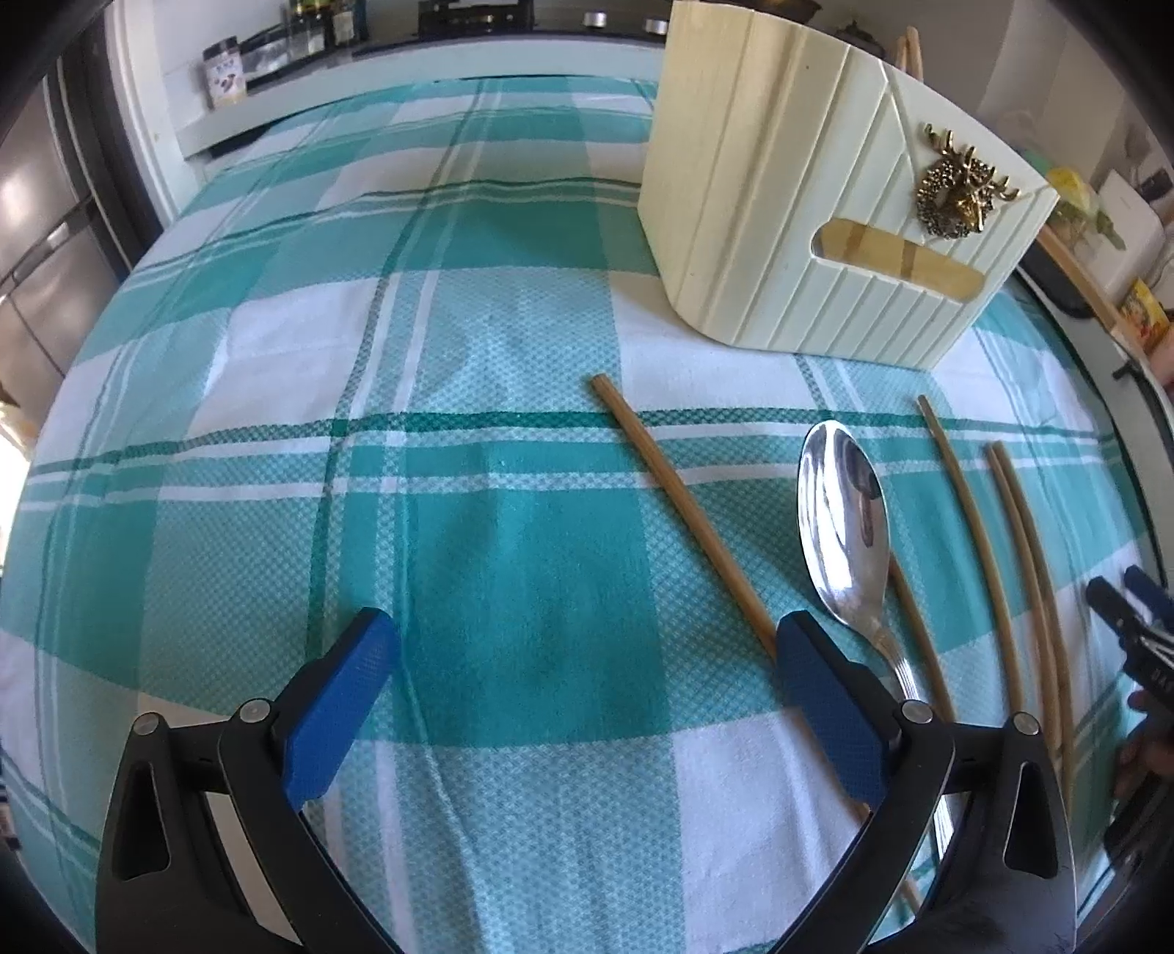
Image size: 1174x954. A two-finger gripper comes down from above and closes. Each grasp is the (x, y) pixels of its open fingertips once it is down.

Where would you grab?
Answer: [[759, 561], [890, 513]]

